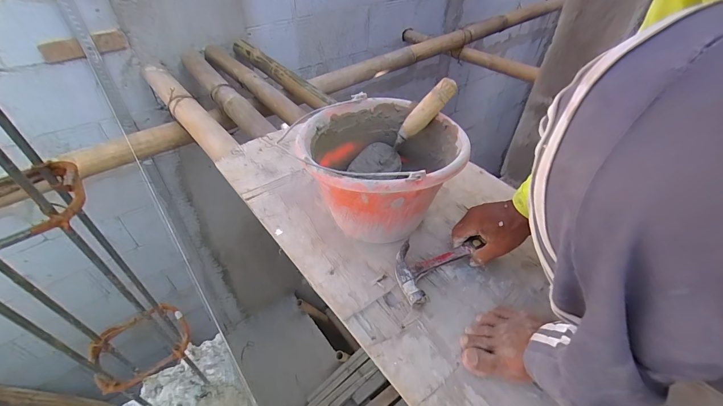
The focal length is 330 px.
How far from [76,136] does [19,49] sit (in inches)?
11.94

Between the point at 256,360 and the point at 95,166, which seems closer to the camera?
the point at 95,166

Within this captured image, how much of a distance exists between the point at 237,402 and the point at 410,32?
175.3 cm

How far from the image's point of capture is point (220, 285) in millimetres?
2007

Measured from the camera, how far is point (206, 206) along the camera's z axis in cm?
167.4

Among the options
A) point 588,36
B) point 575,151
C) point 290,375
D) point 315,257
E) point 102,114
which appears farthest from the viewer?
point 290,375

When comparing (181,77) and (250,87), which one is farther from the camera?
(181,77)

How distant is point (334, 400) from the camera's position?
6.590ft

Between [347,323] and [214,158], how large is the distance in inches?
21.89

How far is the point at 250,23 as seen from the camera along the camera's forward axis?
1.313 metres

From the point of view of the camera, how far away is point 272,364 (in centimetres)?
212.3

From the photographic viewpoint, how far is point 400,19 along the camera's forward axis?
163.7 cm

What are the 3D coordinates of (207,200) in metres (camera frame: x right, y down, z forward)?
(-0.774, -0.013, 1.660)

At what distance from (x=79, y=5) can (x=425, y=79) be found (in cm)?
164.5

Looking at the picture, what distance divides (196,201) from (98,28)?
781 millimetres

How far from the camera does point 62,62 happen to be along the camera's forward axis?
1067mm

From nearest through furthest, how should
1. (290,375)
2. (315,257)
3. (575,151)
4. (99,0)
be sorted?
1. (575,151)
2. (315,257)
3. (99,0)
4. (290,375)

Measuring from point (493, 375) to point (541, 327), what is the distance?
0.281ft

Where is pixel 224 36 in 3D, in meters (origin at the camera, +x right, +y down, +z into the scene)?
(-0.535, -0.653, 1.290)

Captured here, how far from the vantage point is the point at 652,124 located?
11.7cm

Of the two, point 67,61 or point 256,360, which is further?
point 256,360

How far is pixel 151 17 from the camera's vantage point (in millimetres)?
1144

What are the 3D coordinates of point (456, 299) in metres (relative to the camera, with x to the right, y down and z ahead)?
(0.138, 0.141, 0.479)
